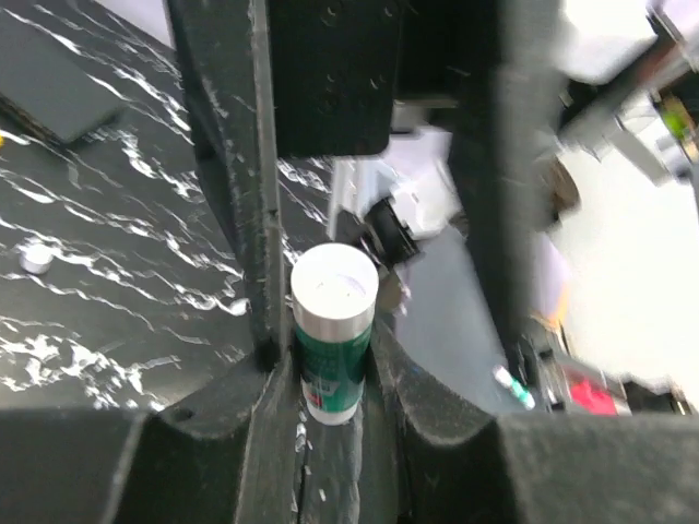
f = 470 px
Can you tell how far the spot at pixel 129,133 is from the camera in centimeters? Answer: 57.4 cm
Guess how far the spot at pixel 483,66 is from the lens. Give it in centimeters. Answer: 10.4 cm
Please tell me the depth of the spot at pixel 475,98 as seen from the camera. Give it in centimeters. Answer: 10.9 cm
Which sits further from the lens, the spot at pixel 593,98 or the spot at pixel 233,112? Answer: the spot at pixel 593,98
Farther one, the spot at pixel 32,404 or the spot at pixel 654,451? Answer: the spot at pixel 32,404
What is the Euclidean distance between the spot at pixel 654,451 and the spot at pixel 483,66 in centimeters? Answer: 9.1 cm
